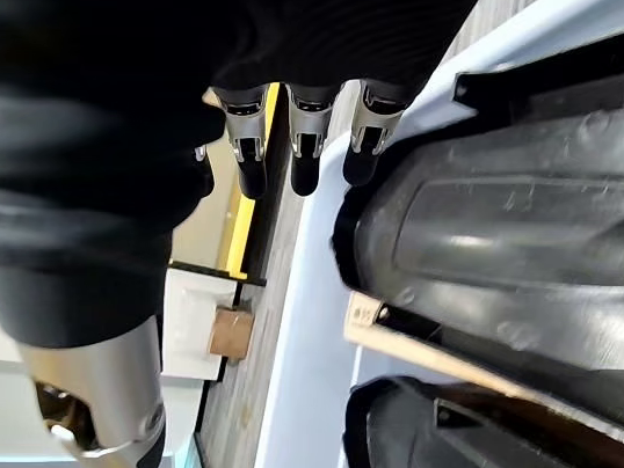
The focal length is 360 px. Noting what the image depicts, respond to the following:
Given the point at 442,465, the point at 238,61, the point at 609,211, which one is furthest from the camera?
the point at 442,465

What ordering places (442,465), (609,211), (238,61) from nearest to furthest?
(238,61) → (609,211) → (442,465)

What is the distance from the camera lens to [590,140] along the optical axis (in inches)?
6.68

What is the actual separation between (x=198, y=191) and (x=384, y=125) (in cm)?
9.6

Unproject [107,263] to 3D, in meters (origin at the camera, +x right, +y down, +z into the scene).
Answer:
(-0.033, 0.005, 0.057)

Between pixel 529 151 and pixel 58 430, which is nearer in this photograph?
pixel 58 430

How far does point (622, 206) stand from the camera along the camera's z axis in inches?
6.06

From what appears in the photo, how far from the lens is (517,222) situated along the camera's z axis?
0.184 m

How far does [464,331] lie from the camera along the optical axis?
0.192 m

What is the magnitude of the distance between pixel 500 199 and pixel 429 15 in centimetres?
14.4

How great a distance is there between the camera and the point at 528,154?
7.49 inches

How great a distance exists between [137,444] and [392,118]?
0.128 metres

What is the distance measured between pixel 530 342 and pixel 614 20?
0.132 m

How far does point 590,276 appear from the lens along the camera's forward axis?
0.156 m

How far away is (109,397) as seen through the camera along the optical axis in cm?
7.1

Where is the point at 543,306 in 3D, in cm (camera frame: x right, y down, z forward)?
(10.0, 3.2, 16.7)

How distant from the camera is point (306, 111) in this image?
14.2 cm

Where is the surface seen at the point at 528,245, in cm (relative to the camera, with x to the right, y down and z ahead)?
(9.9, 0.5, 17.8)

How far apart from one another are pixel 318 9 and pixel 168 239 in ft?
0.156

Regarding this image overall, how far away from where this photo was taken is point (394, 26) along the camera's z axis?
7.4 centimetres

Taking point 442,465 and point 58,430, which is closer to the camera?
point 58,430

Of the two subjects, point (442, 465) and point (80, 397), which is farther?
point (442, 465)
